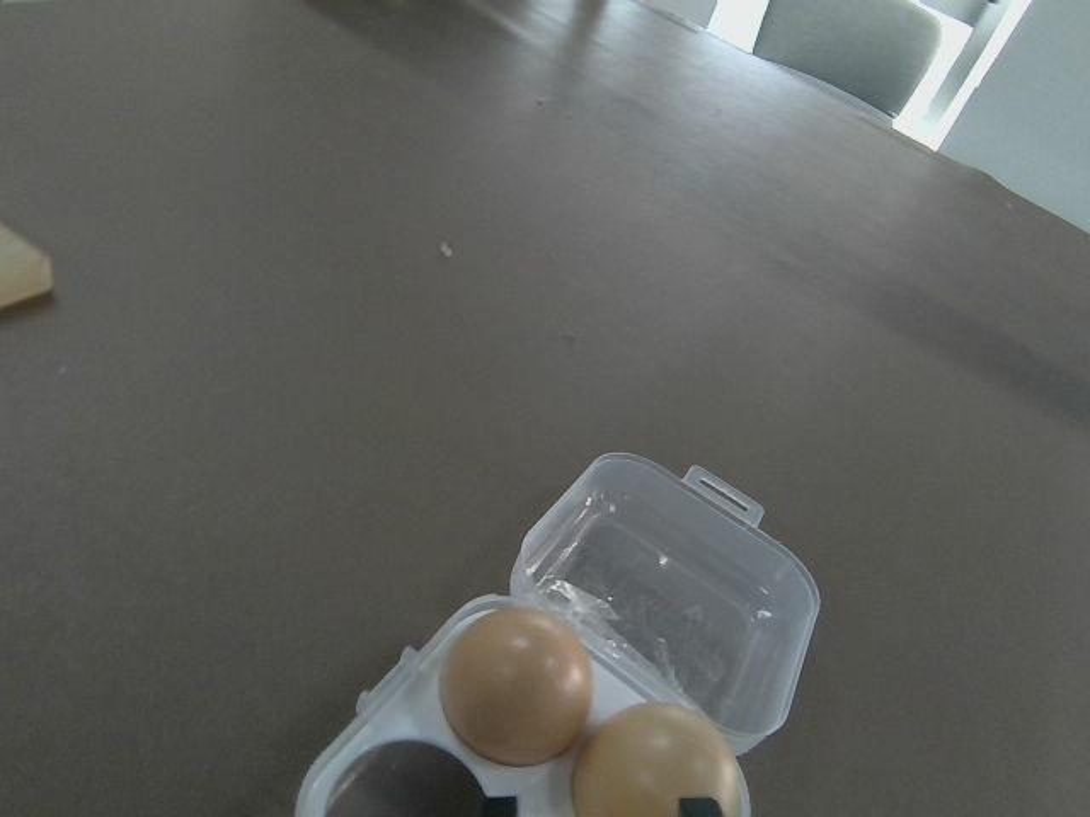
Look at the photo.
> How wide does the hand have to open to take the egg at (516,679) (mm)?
Approximately 41mm.
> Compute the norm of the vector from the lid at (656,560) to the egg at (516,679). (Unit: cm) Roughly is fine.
Straight line: 13cm.
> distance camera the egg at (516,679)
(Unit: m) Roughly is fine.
The egg at (516,679) sits about 0.20m away.
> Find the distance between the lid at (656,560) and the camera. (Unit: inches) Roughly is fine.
Looks like 13in.
